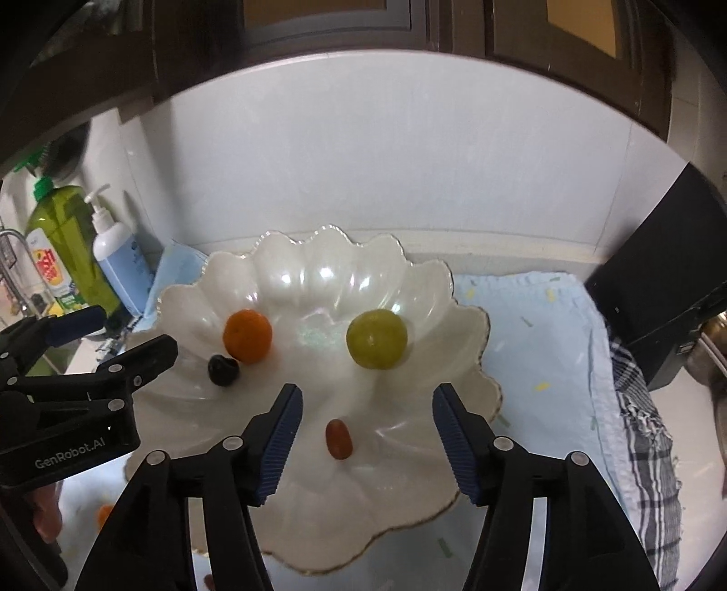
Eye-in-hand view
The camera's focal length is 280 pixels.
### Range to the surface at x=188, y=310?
23.1 cm

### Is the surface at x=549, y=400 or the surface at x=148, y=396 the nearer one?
The surface at x=148, y=396

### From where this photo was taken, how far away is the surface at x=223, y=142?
21.2 cm

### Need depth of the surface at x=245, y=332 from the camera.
21.8 cm

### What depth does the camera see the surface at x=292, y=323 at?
26.6 cm

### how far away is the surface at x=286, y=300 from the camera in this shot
27.8 cm

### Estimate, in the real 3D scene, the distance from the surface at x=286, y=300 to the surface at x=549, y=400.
26.8 cm

